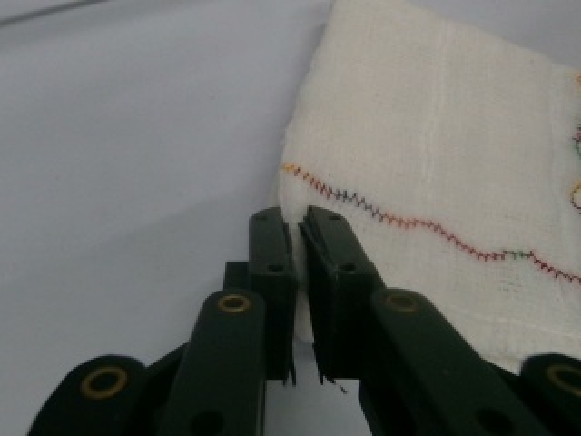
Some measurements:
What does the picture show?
A black two-fingered gripper is at the edge of a cream cloth with colourful zigzag stitching, on a pale surface.
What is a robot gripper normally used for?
Grasping and holding objects.
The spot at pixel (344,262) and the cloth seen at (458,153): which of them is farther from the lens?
the cloth seen at (458,153)
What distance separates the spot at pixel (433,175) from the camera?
~5.3 in
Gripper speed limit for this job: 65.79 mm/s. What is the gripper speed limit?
The gripper speed limit is 65.79 mm/s.
